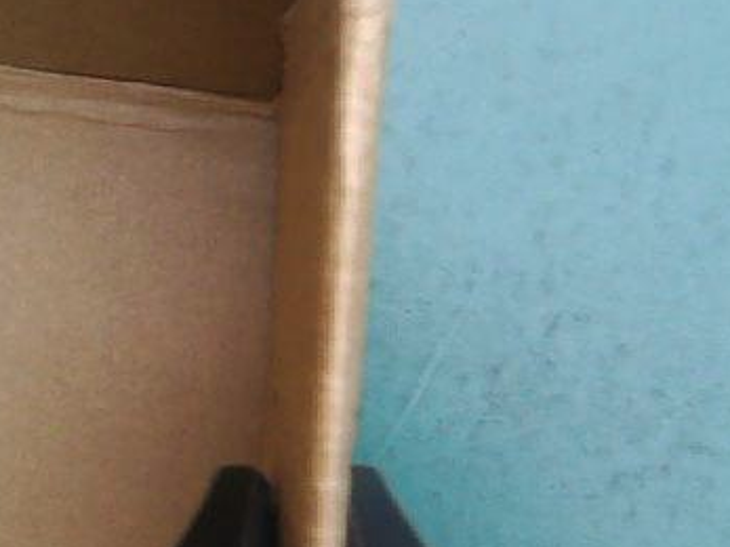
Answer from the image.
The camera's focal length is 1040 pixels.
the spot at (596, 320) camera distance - 18.2 centimeters.
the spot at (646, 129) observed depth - 18.2 centimeters.
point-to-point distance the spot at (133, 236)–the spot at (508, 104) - 6.7 centimeters.
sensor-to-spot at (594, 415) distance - 18.2 centimeters.
